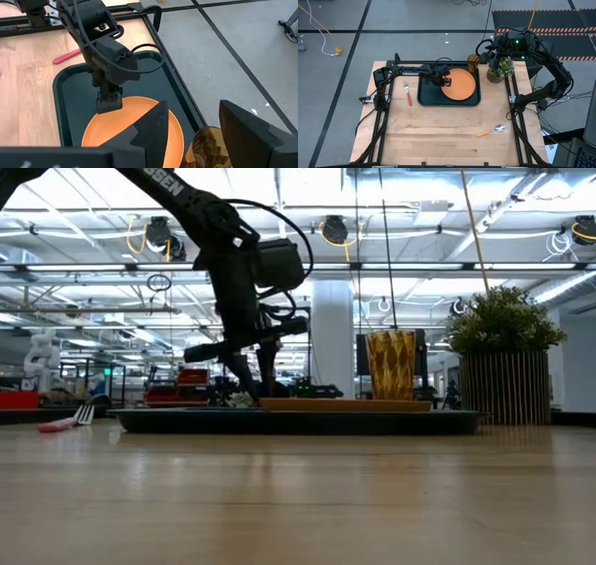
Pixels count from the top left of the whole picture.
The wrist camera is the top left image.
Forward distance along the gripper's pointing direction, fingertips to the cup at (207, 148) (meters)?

approximately 0.277 meters

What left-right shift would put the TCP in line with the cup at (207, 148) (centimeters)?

6.8 centimeters to the right

